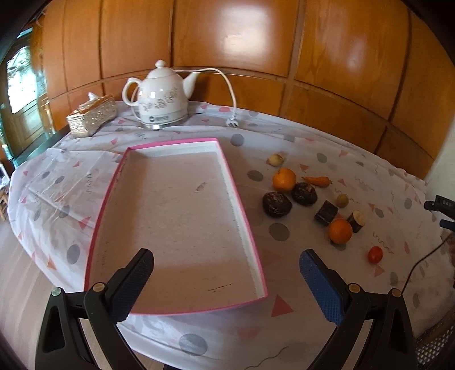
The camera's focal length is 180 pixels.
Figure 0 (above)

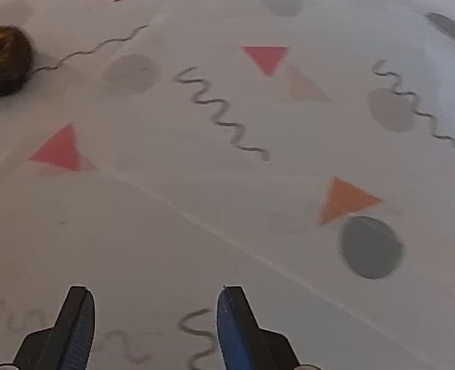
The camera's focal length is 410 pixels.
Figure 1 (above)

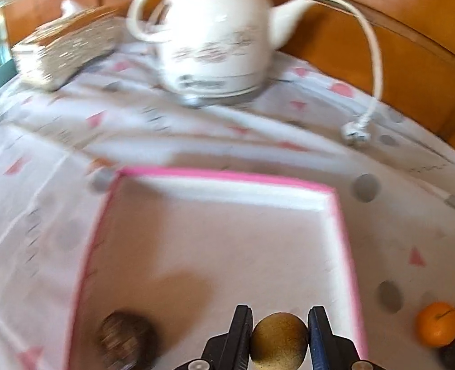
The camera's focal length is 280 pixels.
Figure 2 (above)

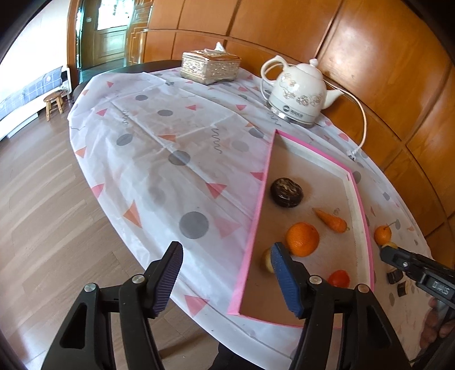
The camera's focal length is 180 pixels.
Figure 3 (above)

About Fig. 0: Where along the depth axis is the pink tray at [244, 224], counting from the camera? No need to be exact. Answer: 8 in
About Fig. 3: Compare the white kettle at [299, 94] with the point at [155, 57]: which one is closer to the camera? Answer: the white kettle at [299, 94]
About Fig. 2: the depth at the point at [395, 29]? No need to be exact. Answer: 12 in
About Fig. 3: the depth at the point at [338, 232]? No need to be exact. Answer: 9 in
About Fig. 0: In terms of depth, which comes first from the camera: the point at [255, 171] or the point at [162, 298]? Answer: the point at [162, 298]
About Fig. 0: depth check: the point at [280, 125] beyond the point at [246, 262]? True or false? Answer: true
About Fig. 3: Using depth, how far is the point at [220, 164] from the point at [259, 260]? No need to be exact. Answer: 6 in
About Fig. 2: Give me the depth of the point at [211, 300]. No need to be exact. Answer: 7 in
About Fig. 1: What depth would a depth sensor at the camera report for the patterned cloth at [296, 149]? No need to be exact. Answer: 8 in
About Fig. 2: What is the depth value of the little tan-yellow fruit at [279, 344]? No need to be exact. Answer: 3 in
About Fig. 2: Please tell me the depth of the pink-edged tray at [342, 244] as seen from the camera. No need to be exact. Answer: 8 in
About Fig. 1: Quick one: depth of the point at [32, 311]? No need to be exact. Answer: 6 in
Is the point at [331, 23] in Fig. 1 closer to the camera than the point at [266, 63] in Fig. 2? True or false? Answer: true
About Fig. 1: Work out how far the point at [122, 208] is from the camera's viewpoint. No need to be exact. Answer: 7 in
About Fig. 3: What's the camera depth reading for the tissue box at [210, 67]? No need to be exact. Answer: 16 in
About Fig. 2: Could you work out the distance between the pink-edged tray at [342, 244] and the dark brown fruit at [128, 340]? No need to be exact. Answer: 6 in
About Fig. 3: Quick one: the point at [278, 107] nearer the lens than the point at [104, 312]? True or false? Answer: false
